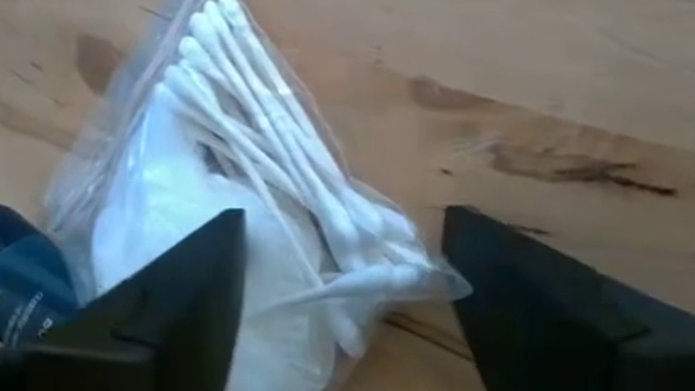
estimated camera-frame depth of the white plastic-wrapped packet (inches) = 5.0
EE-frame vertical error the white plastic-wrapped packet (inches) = up by 0.4
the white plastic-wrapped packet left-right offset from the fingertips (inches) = left by 1.3
